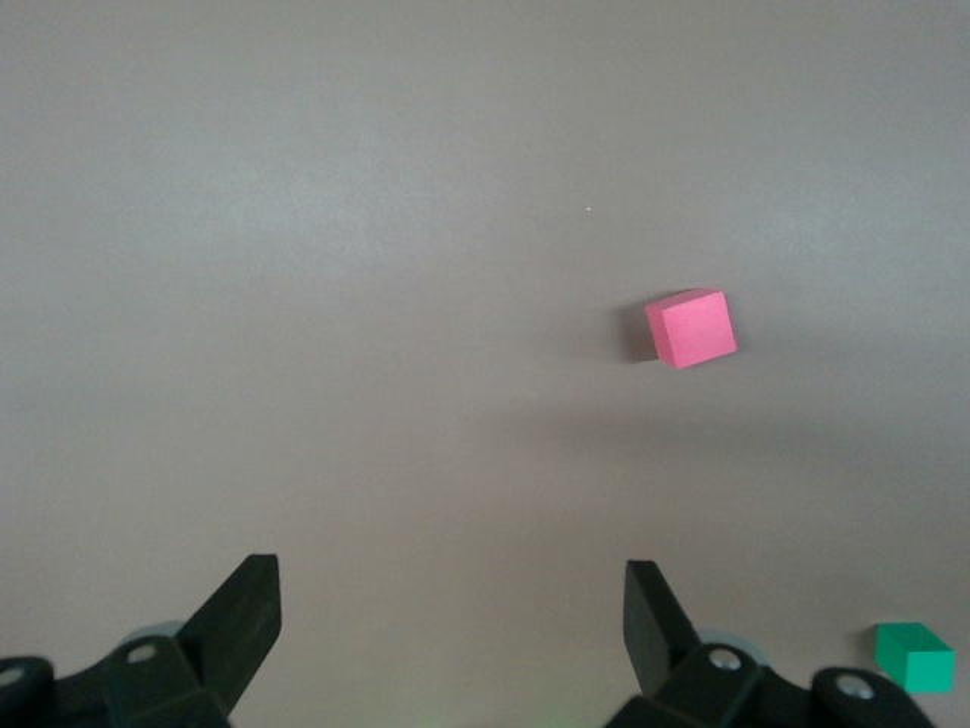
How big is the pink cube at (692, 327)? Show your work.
Actual size: about 7.1 cm
Edge pixels: (653, 339), (727, 317)
Size in pixels = sqrt((727 - 653)^2 + (339 - 317)^2) = 77 px
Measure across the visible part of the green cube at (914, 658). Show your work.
Actual size: about 7.0 cm
Edge pixels: (914, 624), (914, 692)
Size in pixels = 692 - 624 = 68 px
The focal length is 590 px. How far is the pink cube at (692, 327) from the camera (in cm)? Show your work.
Depth = focal length * actual size / size in pixels = 590 * 7.1 / 77 = 54.4 cm
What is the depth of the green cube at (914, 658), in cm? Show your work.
Depth = focal length * actual size / size in pixels = 590 * 7.0 / 68 = 60.7 cm
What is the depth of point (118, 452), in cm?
63.5
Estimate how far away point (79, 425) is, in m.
0.629
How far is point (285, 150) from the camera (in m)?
0.578
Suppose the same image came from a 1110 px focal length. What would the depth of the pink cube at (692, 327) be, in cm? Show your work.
Depth = focal length * actual size / size in pixels = 1110 * 7.1 / 77 = 102.4 cm
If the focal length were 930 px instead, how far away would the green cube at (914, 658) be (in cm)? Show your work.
Depth = focal length * actual size / size in pixels = 930 * 7.0 / 68 = 95.7 cm
